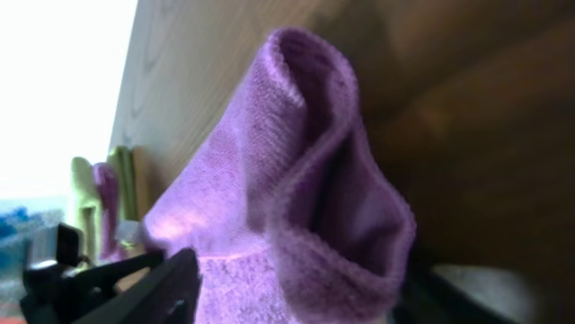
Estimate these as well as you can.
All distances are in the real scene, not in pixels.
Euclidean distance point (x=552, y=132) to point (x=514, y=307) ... 41mm
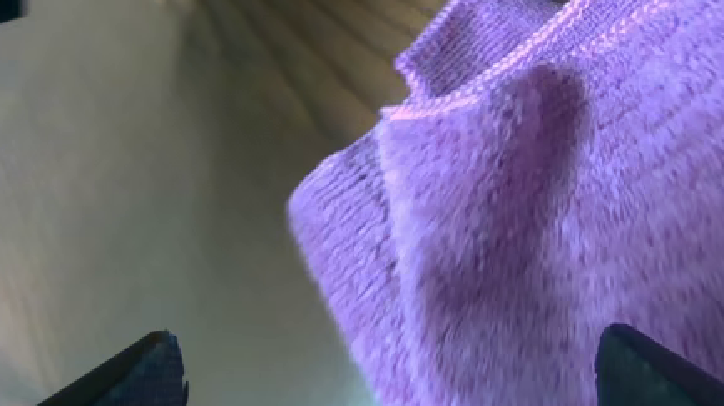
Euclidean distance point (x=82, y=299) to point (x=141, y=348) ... 207mm
